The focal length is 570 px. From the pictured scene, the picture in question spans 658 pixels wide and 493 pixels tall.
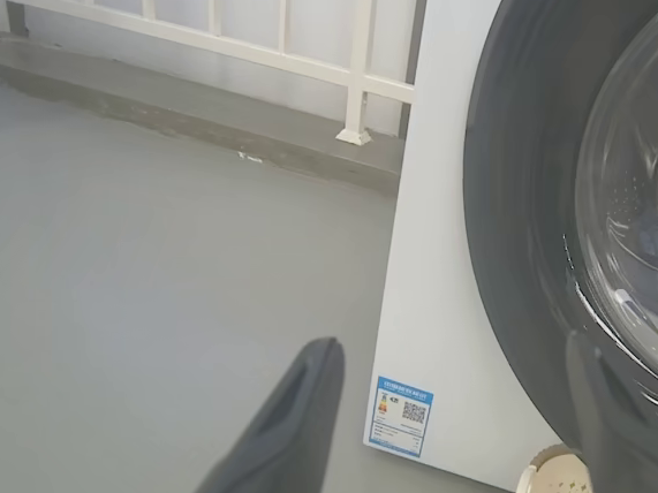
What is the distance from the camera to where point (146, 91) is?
1504mm

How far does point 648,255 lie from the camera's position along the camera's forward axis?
480 millimetres

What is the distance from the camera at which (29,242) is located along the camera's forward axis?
1.069 m

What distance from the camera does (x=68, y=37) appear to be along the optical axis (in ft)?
5.478

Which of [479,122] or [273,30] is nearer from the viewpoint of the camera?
[479,122]

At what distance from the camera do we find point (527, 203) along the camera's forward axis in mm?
446

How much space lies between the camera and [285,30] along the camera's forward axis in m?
1.285

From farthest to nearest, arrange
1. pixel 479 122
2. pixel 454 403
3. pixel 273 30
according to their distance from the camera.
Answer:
pixel 273 30
pixel 454 403
pixel 479 122

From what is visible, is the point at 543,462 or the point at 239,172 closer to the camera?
the point at 543,462

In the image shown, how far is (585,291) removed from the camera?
1.534 ft

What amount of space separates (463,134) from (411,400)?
308 millimetres

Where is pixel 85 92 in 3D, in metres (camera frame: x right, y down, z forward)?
(-0.579, -0.376, 1.541)

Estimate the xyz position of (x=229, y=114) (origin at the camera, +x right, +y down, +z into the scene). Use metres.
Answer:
(-0.225, -0.311, 1.423)

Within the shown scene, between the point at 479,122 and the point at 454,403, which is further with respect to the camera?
the point at 454,403

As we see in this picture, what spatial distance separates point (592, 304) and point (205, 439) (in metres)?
0.474

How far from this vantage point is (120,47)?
1604 mm

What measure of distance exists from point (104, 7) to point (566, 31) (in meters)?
1.382

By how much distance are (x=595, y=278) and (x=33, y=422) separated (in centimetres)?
64.5

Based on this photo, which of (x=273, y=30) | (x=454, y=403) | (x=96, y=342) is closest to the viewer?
(x=454, y=403)

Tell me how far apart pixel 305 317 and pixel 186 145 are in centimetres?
70.2

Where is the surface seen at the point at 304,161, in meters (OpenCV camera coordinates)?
(-0.051, -0.194, 1.351)

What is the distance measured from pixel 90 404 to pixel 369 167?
726mm

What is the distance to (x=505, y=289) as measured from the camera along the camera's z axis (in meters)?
0.479
